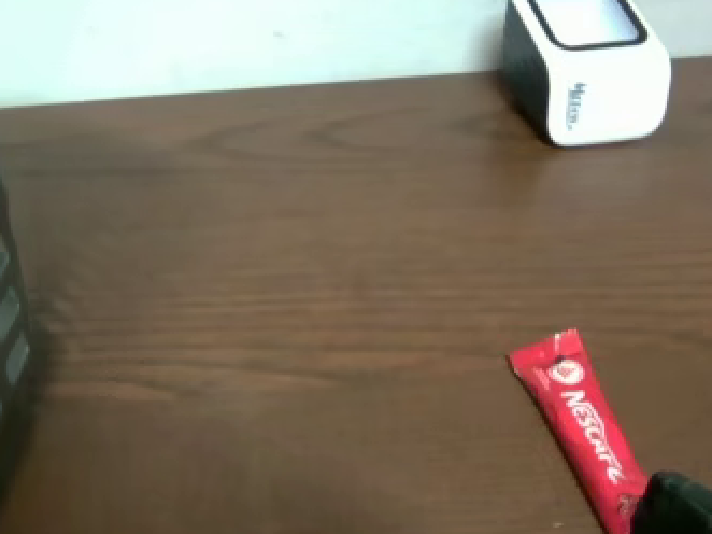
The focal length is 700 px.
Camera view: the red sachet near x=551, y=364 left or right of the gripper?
Right.
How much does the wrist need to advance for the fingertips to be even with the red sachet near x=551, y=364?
7.5 in.
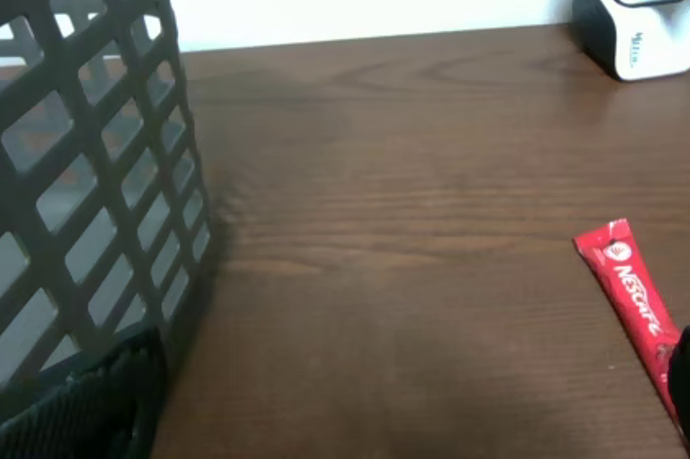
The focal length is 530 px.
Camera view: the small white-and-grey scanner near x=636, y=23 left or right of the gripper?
Right.
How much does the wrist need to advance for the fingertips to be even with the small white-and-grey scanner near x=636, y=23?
15.4 in.
